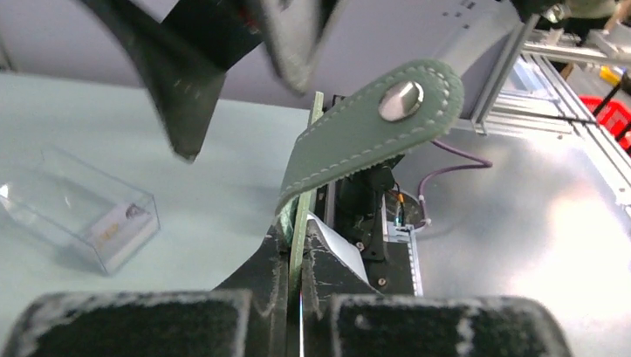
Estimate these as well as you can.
Quick one: depth of point (297, 26)? Report lengths in cm. Write numbers in words. Fifteen centimetres.
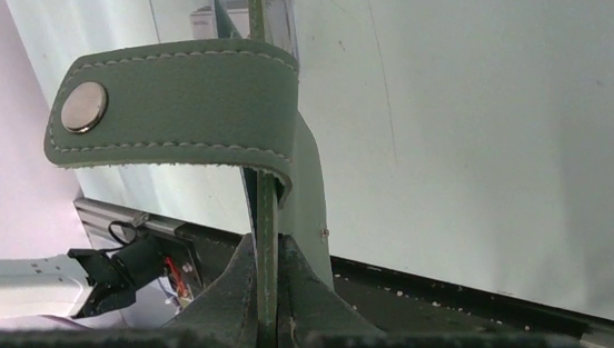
Quick one: depth of point (150, 52)? Report lengths in cm. Write numbers in words. Nine centimetres.
